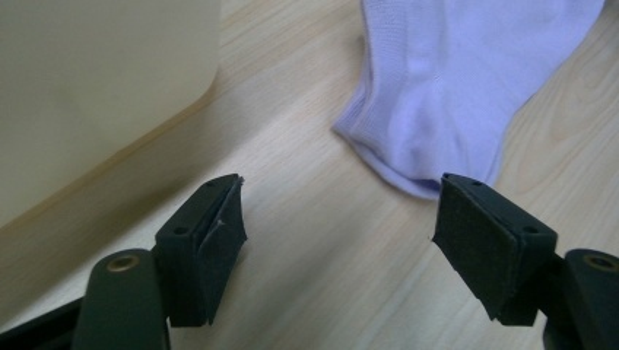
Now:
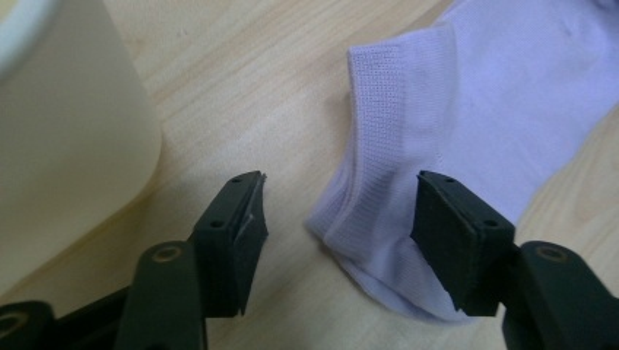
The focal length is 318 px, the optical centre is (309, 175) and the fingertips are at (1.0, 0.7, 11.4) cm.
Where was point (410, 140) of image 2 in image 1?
[413, 61]
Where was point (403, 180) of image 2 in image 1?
[410, 94]
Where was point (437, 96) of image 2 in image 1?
[432, 27]
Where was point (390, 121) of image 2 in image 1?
[396, 44]
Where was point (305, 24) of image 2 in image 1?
out of view
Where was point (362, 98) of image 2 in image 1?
[373, 26]
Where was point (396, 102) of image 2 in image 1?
[400, 29]
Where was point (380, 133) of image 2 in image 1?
[389, 53]
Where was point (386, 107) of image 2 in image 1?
[392, 32]
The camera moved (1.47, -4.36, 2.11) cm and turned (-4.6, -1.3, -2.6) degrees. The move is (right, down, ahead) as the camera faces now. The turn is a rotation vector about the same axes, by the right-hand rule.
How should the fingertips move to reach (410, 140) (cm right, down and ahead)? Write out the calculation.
Match in image 1: (413, 61)
Lens distortion: small
Corrected for the turn = (413, 61) rotated by (4.6, 1.3, 2.6) degrees = (430, 35)
Disparity in y = 35 - 140 = -105 px
Pixels from centre = 35 - 175 = -140 px
Depth = (focal length * move down - pixels from centre * move ahead) / disparity = (318 * (-4.36) - (-140) * 2.11) / (-105) = (-1386.48 - (-295.4)) / (-105) = -1091.08 / (-105) = 10.4 cm
Right of the camera = (x - centre x) * depth / focal length = (410 - 309) * 10.4 / 318 = 3.3 cm
Down from the camera = (y - centre y) * depth / focal length = (140 - 175) * 10.4 / 318 = -1.1 cm
From the fingertips = (right, down, depth) - fingertips = (3.3, -1.1, 10.4) - (1.0, 0.7, 11.4) = (2.3, -1.8, -1.0) cm
Between the fingers? no
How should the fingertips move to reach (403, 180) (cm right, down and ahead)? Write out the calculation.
Match in image 1: (410, 94)
Lens distortion: small
Corrected for the turn = (410, 94) rotated by (4.6, 1.3, 2.6) degrees = (425, 70)
Disparity in y = 70 - 180 = -110 px
Pixels from centre = 70 - 175 = -105 px
Depth = (focal length * move down - pixels from centre * move ahead) / disparity = (318 * (-4.36) - (-105) * 2.11) / (-110) = (-1386.48 - (-221.55)) / (-110) = -1164.93 / (-110) = 10.6 cm
Right of the camera = (x - centre x) * depth / focal length = (403 - 309) * 10.6 / 318 = 3.1 cm
Down from the camera = (y - centre y) * depth / focal length = (180 - 175) * 10.6 / 318 = 0.2 cm
From the fingertips = (right, down, depth) - fingertips = (3.1, 0.2, 10.6) - (1.0, 0.7, 11.4) = (2.1, -0.5, -0.8) cm
Between the fingers? maybe
